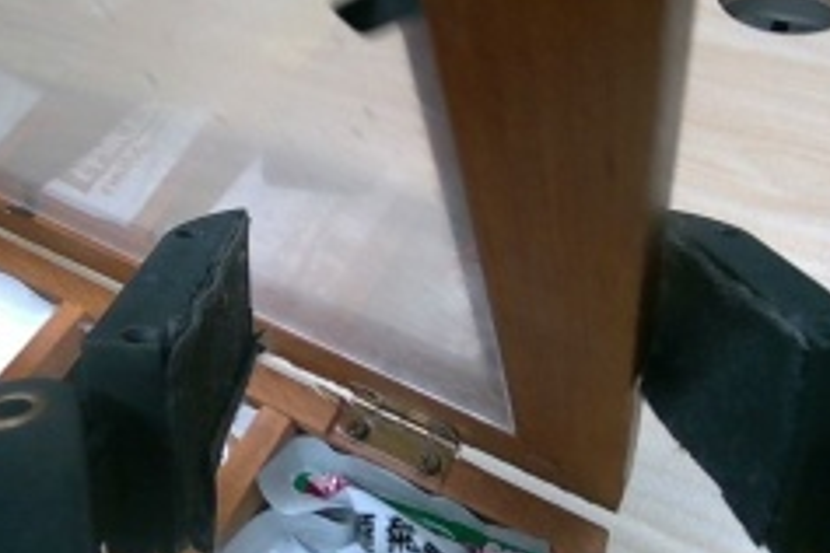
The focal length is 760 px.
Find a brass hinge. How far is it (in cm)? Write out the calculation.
Location: (411, 442)
Edge pixels: (340, 410), (454, 464)
Span in the image = √((454 - 340)² + (464 - 410)²) = 126 px
True span ≈ 2.5 cm
Distance = focal length × true span / span in the image = 760 × 2.5 / 126 = 15.1 cm
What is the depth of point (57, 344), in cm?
17.8
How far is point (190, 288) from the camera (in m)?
0.079
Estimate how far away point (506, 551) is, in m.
0.138
